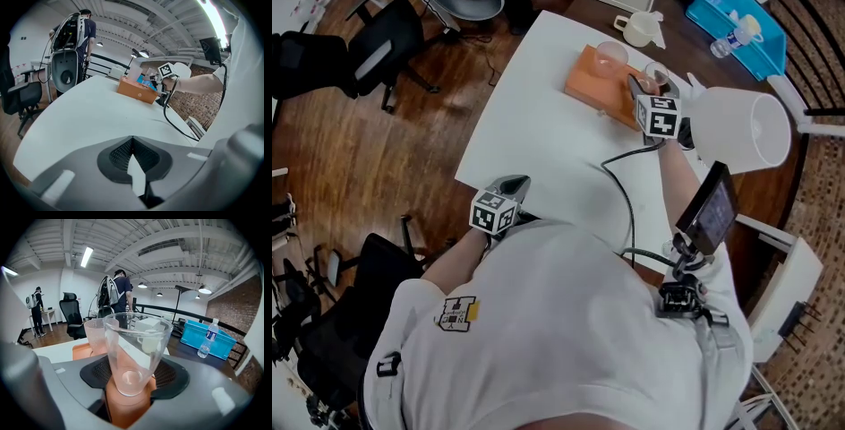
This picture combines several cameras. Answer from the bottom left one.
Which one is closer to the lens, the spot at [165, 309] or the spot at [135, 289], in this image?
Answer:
spot at [165, 309]
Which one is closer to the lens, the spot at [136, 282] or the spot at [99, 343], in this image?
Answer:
spot at [99, 343]
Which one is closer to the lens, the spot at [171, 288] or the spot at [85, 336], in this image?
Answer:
spot at [85, 336]
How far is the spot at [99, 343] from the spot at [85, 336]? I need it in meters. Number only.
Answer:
1.03
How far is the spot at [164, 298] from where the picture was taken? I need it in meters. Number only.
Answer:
4.63
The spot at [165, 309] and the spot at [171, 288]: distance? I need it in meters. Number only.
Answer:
4.42
